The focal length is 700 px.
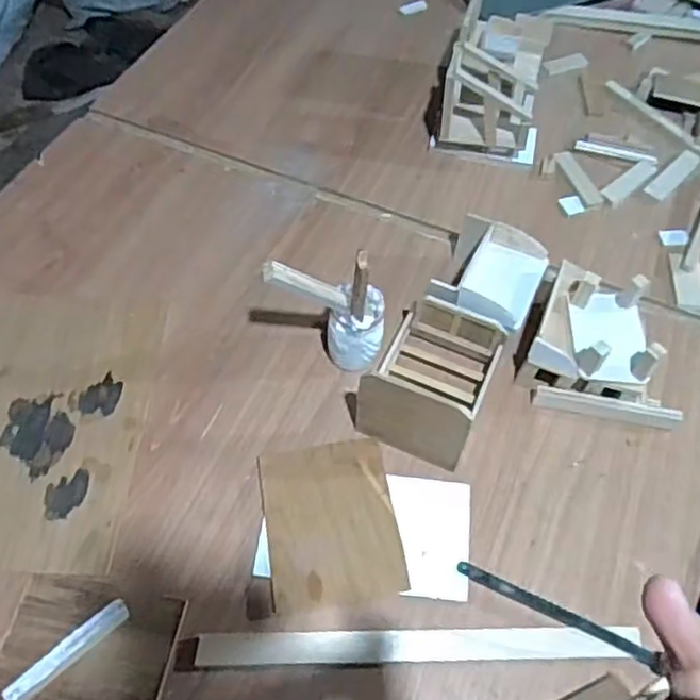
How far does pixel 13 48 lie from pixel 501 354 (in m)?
2.236

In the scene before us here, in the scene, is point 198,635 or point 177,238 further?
point 177,238

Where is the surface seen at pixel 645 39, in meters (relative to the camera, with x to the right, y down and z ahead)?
(0.516, -0.542, 1.219)

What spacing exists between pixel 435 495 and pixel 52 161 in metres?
0.715

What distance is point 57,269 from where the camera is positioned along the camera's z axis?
0.898 metres

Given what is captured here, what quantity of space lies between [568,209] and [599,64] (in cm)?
35.3

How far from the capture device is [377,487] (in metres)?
0.735

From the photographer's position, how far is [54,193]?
0.965 m

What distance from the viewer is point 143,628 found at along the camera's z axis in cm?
65.6

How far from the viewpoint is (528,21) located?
1.044 meters

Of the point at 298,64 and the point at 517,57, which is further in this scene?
the point at 298,64

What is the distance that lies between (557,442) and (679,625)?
623 mm

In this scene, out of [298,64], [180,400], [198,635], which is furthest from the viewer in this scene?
[298,64]

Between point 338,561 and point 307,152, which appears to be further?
point 307,152

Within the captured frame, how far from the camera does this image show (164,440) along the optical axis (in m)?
0.765

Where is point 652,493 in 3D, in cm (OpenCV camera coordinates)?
(33.1, 15.6, 76.2)

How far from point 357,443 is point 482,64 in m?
0.572

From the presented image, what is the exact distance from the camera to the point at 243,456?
767 mm

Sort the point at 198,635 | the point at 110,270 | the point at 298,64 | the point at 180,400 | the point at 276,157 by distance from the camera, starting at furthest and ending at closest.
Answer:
the point at 298,64
the point at 276,157
the point at 110,270
the point at 180,400
the point at 198,635

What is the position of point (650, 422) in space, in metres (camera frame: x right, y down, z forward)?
(0.344, 0.084, 0.799)

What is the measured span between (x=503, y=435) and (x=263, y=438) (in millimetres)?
271

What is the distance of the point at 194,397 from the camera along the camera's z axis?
0.801 meters

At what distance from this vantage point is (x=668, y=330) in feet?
2.879
